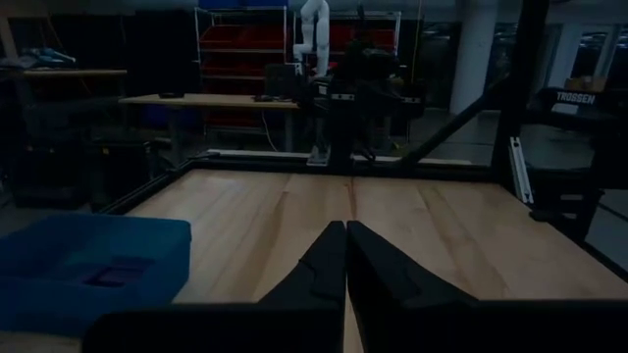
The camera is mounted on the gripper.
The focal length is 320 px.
Operator: Verify: the surface at [94, 106] has smaller depth from the camera than the surface at [345, 83].
a: Yes
b: No
Robot: b: No
Operator: Please determine whether the surface at [376, 228] is closer to the camera than the surface at [184, 187].
a: Yes
b: No
Robot: a: Yes
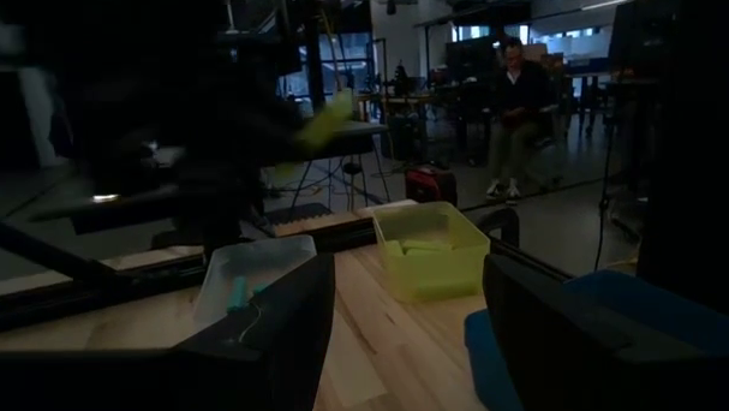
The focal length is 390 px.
Operator: Verify: the surface at [118, 79] has smaller depth from the camera than the surface at [426, 47].
a: No
b: Yes
Robot: b: Yes
Operator: Please determine whether the surface at [297, 377] is closer to the camera than the surface at [574, 202].
a: Yes
b: No
Robot: a: Yes
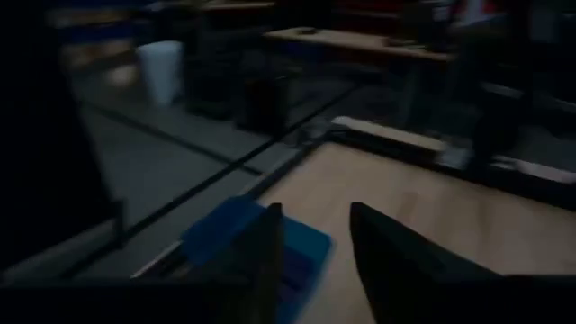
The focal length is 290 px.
Operator: Verify: the surface at [139, 118] has smaller depth from the camera than the surface at [146, 143].
a: Yes
b: No
Robot: b: No
Operator: Please determine whether the surface at [418, 164] is closer to the camera than the surface at [173, 205].
a: No
b: Yes
Robot: b: Yes
